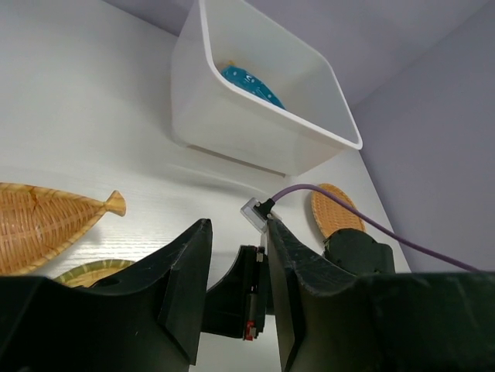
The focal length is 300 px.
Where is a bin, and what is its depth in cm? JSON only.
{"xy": [255, 132], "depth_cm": 48.7}
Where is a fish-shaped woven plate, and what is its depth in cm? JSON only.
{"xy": [39, 225], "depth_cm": 31.7}
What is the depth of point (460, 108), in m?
0.794
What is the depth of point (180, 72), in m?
0.509
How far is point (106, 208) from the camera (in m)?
0.334
